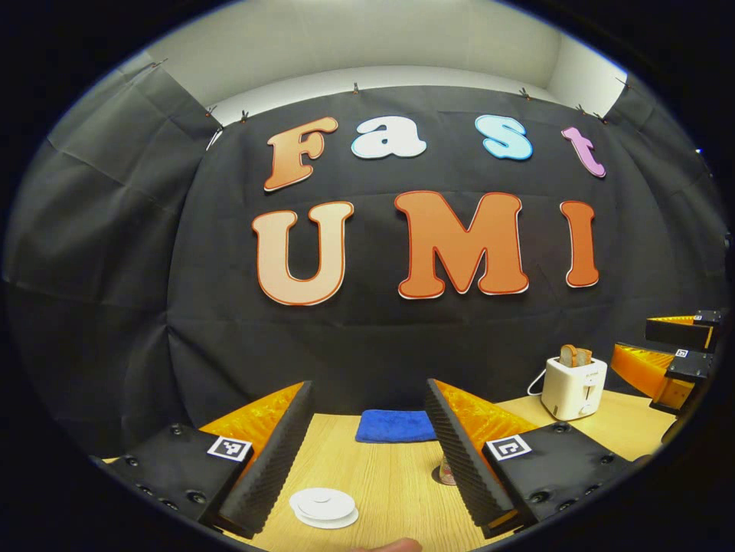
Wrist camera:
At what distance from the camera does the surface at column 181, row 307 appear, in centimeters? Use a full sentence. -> Measured from the camera, the surface at column 181, row 307 is 62.6 centimeters away.
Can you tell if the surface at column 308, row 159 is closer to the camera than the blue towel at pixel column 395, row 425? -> No
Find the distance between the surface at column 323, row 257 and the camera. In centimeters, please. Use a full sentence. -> The surface at column 323, row 257 lies at roughly 66.6 centimeters from the camera.
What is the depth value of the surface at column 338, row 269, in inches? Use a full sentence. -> From the lens, the surface at column 338, row 269 is about 25.8 inches away.
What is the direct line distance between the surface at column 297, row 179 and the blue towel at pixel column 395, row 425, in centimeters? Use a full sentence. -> distance from the surface at column 297, row 179 to the blue towel at pixel column 395, row 425 is roughly 87.1 centimeters
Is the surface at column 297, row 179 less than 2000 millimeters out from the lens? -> Yes
